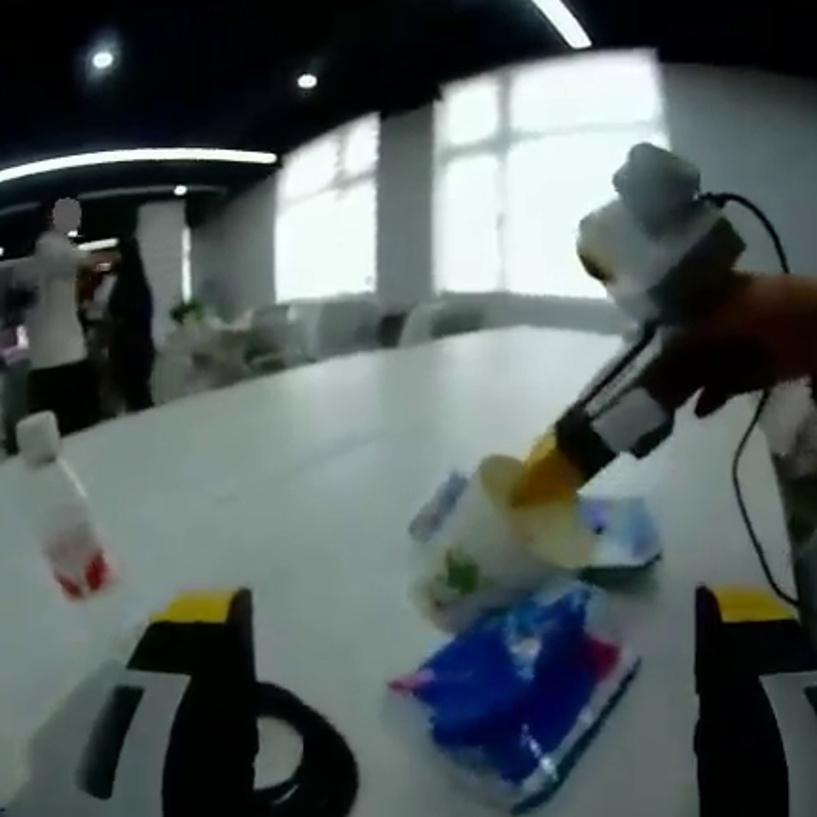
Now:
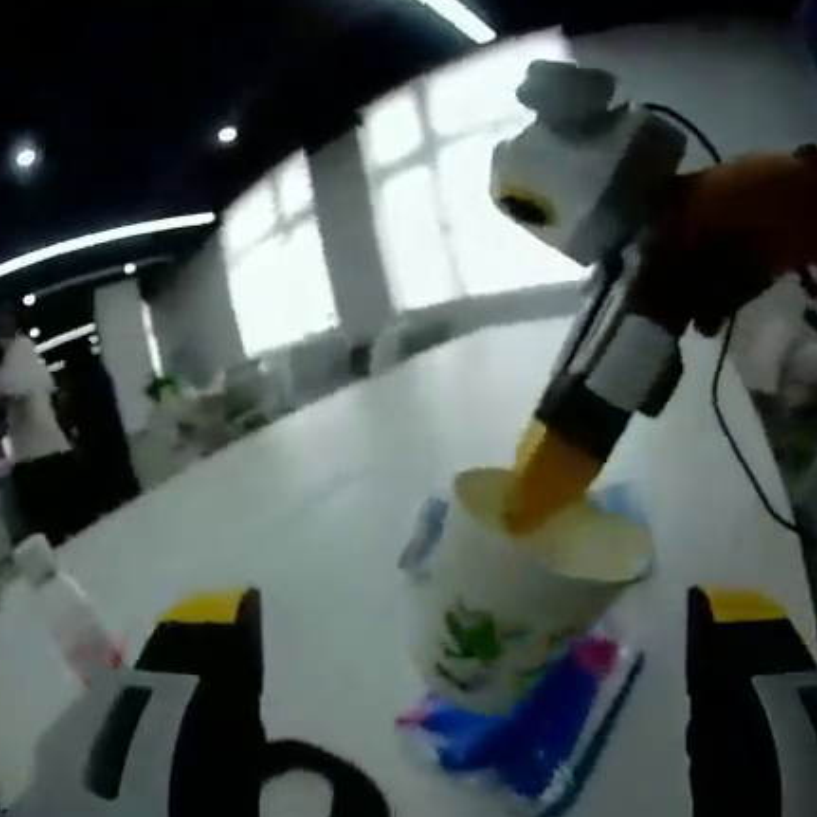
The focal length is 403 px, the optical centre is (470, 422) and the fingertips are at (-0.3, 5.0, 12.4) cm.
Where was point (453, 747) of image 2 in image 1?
[442, 718]
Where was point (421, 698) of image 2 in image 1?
[418, 665]
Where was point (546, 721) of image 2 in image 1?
[537, 709]
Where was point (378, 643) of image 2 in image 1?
[377, 604]
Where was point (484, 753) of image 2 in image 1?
[472, 730]
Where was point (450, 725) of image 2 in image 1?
[441, 696]
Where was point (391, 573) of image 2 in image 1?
[400, 537]
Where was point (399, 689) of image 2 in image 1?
[397, 652]
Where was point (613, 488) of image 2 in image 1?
[600, 501]
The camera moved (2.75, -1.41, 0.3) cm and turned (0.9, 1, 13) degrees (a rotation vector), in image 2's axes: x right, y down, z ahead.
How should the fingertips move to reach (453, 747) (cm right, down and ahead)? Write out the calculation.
Match in image 1: (442, 718)
Lens distortion: too large to triangulate
Estimated depth ≈ 15.0 cm
Right of the camera ≈ -0.8 cm
Down from the camera ≈ 16.0 cm
Offset = (right, down, depth) − fingertips = (-0.8, 16.0, 15.0) − (-0.3, 5.0, 12.4) = (-0.5, 11.0, 2.6) cm
Between the fingers? no
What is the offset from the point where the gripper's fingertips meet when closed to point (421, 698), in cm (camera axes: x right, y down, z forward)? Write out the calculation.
Match in image 1: (418, 665)
Lens distortion: too large to triangulate
Estimated depth ≈ 21.4 cm
Right of the camera ≈ -3.2 cm
Down from the camera ≈ 17.8 cm
Offset = (right, down, depth) − fingertips = (-3.2, 17.8, 21.4) − (-0.3, 5.0, 12.4) = (-2.9, 12.8, 9.0) cm
Between the fingers? no
